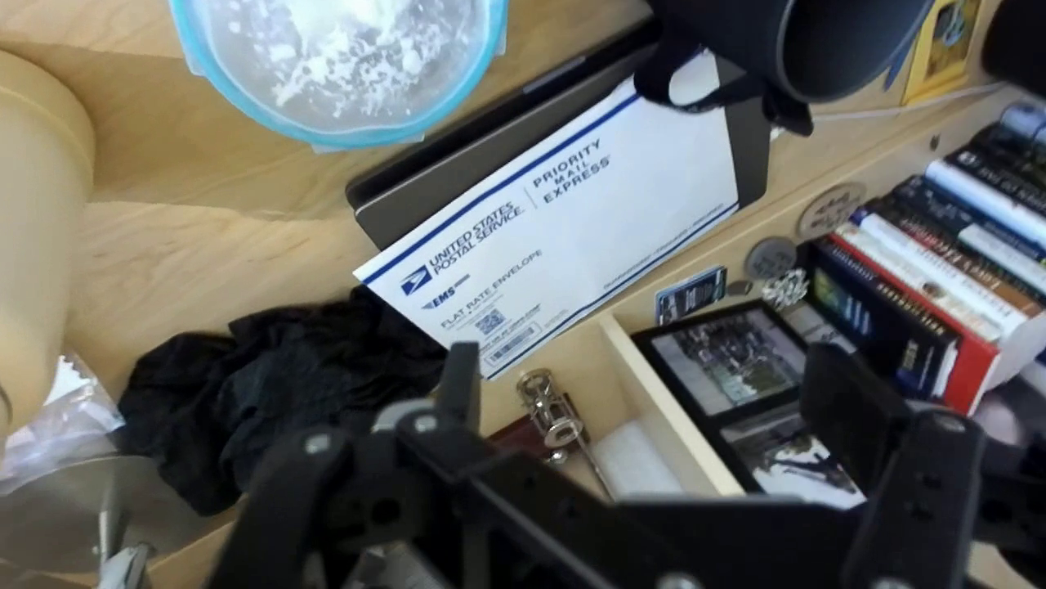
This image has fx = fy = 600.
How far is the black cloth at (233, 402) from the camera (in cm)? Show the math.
True size ≈ 22.1 cm
Opposite edges: (142, 455), (394, 311)
Apparent size = √((394 - 142)² + (455 - 311)²) = 290 px
Depth = focal length × true size / apparent size = 600 × 22.1 / 290 = 45.7 cm
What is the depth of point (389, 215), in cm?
42.5
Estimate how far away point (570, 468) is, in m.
0.79
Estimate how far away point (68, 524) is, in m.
0.53
